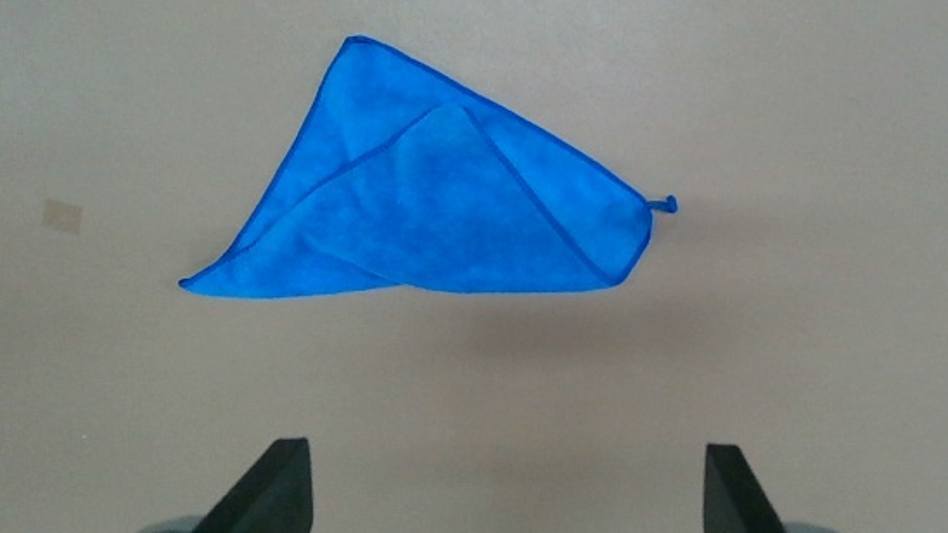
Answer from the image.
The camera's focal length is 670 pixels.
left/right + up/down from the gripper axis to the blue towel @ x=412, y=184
left by 102 mm and up by 40 mm

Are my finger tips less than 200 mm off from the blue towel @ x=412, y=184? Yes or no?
no

